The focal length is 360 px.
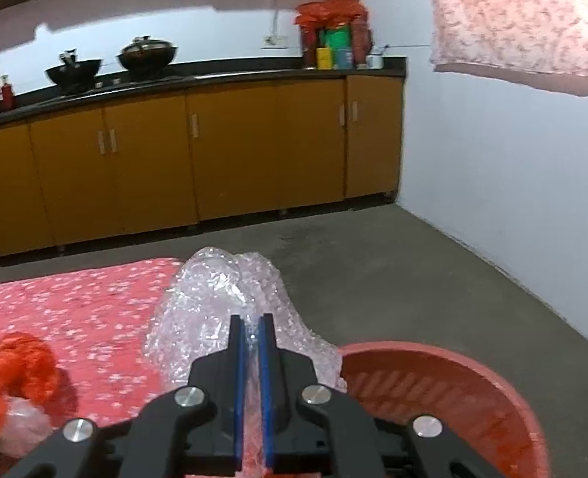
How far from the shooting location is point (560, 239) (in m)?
1.050

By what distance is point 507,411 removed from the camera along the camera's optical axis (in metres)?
0.277

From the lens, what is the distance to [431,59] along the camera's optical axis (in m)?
1.488

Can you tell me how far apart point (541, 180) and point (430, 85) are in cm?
76.7

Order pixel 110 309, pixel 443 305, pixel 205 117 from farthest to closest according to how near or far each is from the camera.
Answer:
pixel 205 117 > pixel 443 305 > pixel 110 309

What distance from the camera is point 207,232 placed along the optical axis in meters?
1.765

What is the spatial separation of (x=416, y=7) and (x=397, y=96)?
0.517 m

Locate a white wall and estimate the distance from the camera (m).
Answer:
(545,184), 1.080 m

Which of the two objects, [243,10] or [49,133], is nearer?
[49,133]

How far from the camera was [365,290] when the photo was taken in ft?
4.314

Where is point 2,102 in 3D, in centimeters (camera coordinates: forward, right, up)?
(146.3, -167.6, 81.4)

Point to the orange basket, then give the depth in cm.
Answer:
[487,418], 29.9 cm

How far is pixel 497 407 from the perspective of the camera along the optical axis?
0.291m

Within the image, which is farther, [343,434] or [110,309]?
[110,309]

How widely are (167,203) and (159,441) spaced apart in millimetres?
1681

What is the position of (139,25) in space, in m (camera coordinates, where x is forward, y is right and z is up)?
(1.654, -0.848, 1.235)

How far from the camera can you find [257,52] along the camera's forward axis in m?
1.968

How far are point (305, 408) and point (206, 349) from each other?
52mm

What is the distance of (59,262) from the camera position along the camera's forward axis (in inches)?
58.25

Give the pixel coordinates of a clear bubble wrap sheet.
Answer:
(218, 307)
